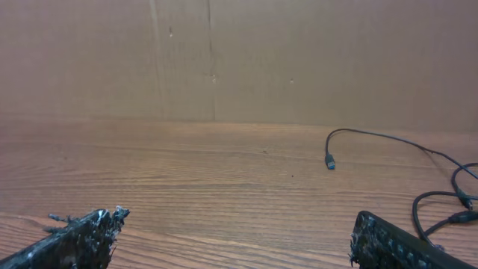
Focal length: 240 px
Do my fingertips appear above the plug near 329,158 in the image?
No.
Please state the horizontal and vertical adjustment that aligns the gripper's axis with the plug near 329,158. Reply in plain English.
The sideways and vertical offset from the gripper's axis to the plug near 329,158 is 17.7 centimeters right and 16.6 centimeters down.
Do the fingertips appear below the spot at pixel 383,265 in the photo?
No.
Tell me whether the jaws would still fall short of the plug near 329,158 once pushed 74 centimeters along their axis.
no
